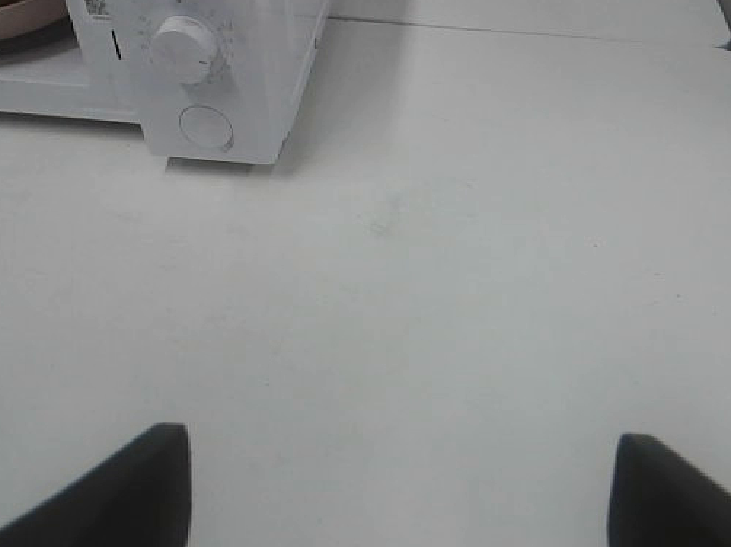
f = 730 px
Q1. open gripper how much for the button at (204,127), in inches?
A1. 1.5

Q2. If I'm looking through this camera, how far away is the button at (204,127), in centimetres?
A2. 50.1

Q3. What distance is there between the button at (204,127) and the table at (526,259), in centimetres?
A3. 23.7

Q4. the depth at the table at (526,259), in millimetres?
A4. 484

